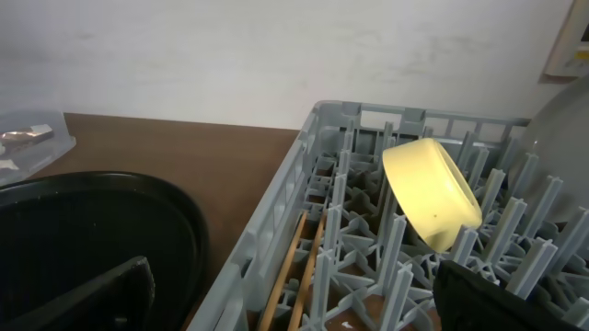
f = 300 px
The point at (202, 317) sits 15.8 cm from the camera.
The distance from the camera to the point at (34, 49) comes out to 64.6 cm.
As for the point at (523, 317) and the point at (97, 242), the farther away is the point at (97, 242).
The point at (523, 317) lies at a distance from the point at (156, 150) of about 57.5 cm.
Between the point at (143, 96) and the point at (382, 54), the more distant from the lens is the point at (143, 96).
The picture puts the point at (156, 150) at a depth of 55.0 cm.
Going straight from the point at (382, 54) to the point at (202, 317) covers 53.7 cm.
